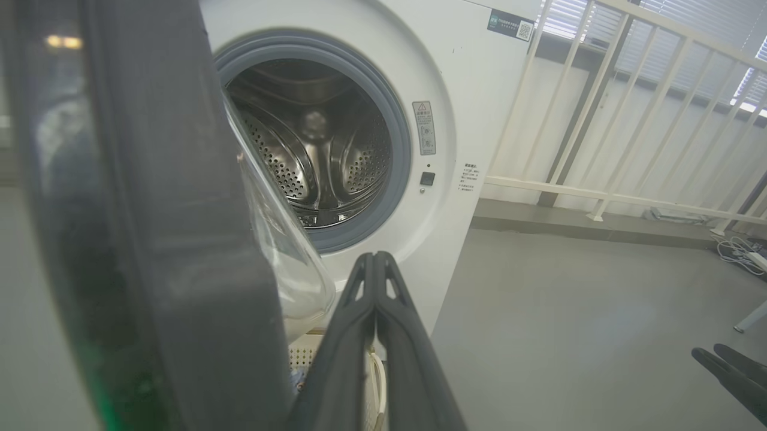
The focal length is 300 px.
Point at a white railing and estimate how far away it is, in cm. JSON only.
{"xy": [707, 169], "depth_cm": 150.3}
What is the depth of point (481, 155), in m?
0.456
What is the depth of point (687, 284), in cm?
123.3
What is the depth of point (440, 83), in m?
0.404
